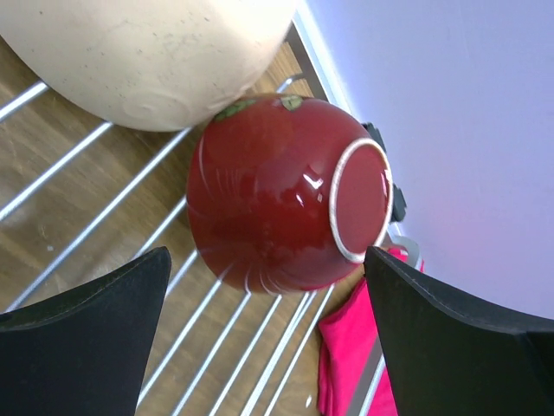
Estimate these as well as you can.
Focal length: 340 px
**Question:** Can you confirm the jaws are lined up with the dark red bowl at <289, 195> to within 5 cm? Write 1 for yes and 0 for no.
**Answer:** 1

**Question:** The red cloth at <349, 329>: still ahead of the fingertips after they advance 2 cm in the direction they face? Write 1 for yes and 0 for no.
**Answer:** 1

**Question:** Would the hand remain short of the dark red bowl at <289, 195> following a 3 cm forward move along its axis? Write 1 for yes and 0 for no.
**Answer:** 0

**Question:** The red cloth at <349, 329>, relative to the gripper: left side or right side?
**Answer:** right

